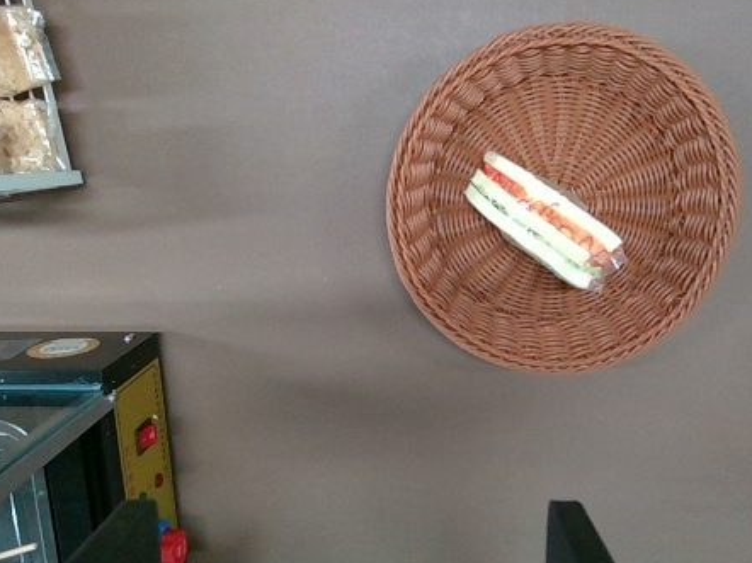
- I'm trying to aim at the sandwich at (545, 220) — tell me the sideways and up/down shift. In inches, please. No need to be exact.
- Right by 5in, up by 2in.
